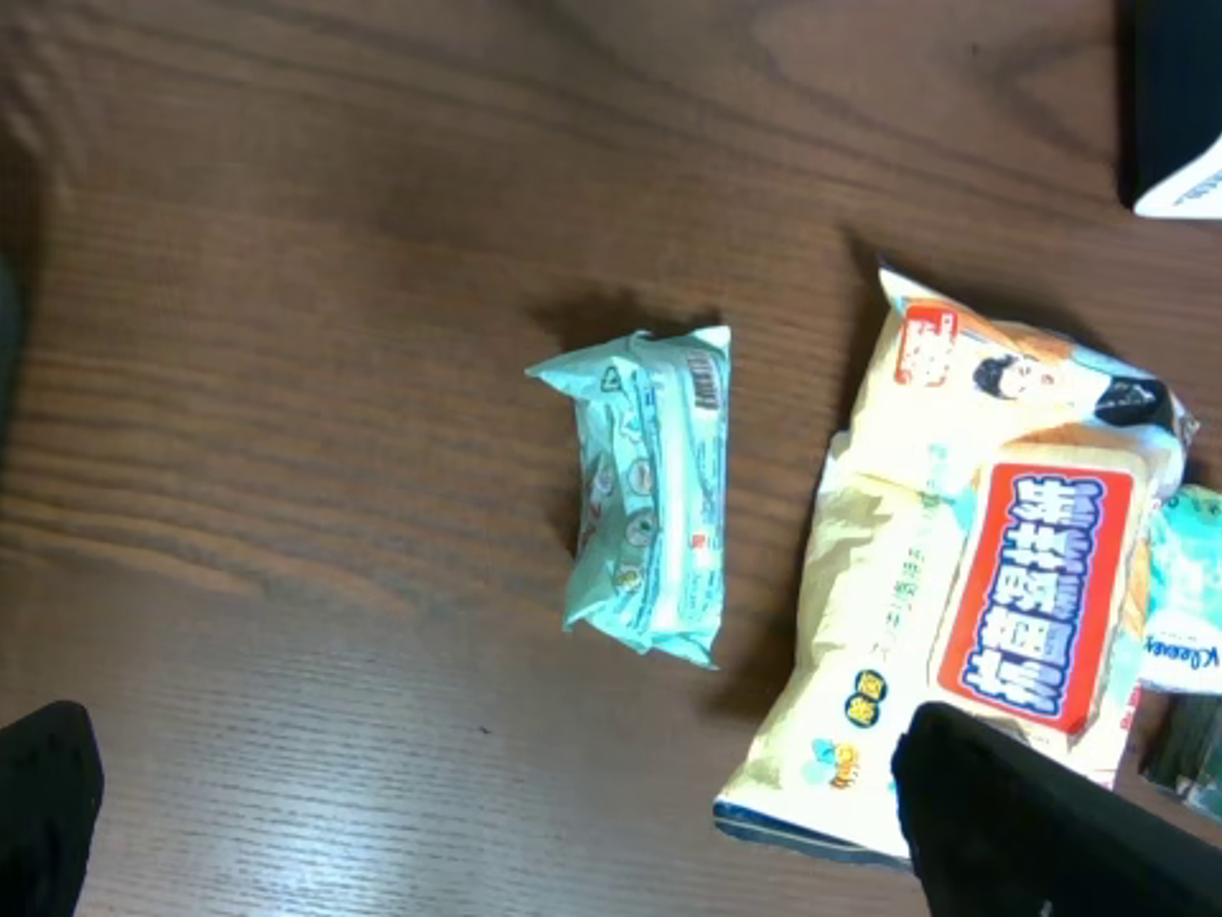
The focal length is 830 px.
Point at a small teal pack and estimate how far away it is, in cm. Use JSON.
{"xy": [645, 383], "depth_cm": 28.1}
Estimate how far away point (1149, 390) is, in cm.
27.0
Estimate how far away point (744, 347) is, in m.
0.327
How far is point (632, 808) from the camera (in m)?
0.314
